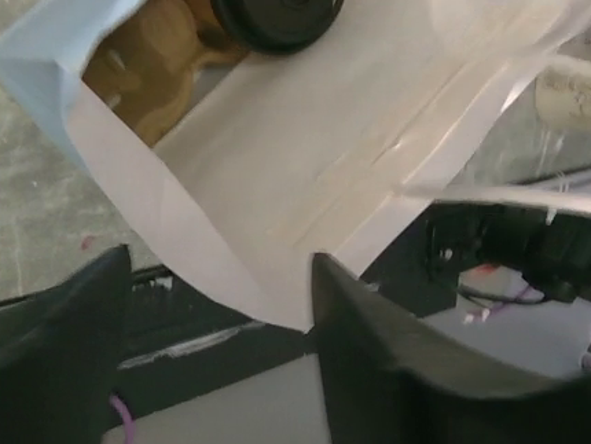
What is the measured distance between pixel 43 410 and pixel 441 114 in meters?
0.189

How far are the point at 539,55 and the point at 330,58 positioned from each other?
119 mm

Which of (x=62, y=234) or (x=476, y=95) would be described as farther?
(x=62, y=234)

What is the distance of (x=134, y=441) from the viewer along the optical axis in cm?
45.4

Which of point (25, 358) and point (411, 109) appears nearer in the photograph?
point (25, 358)

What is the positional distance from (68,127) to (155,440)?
0.412 metres

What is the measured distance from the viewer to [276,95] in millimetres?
314

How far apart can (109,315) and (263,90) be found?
0.749 feet

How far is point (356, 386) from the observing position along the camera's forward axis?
10.2 centimetres

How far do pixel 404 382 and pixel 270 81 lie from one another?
11.14 inches

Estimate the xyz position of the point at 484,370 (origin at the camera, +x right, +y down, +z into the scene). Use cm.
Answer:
(2.5, 1.9, 7.4)

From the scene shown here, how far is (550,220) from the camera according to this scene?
579 millimetres

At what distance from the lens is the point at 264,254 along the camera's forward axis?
0.216 meters

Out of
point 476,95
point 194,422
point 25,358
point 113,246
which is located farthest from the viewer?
point 194,422

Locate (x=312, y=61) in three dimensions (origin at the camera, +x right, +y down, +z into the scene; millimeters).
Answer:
(10, -96, 318)

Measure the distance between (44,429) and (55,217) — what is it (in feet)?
1.044

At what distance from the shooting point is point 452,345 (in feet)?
0.289

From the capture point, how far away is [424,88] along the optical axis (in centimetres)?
24.7

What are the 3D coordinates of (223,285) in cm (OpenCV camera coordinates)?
(-2.2, 1.9, 16.4)

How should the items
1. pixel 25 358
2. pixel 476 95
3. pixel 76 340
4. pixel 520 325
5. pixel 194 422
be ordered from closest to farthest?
pixel 25 358 < pixel 76 340 < pixel 476 95 < pixel 194 422 < pixel 520 325

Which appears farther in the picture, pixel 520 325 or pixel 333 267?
pixel 520 325

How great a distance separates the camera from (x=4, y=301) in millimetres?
370

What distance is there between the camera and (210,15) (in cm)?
30.7
